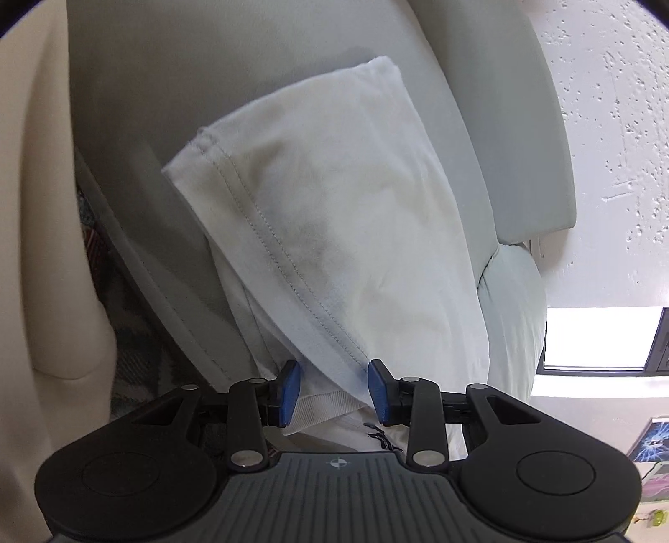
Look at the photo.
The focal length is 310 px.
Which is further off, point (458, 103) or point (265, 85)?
point (458, 103)
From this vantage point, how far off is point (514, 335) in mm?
516 mm
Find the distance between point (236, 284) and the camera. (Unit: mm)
129 mm
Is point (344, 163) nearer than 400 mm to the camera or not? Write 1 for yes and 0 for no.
1
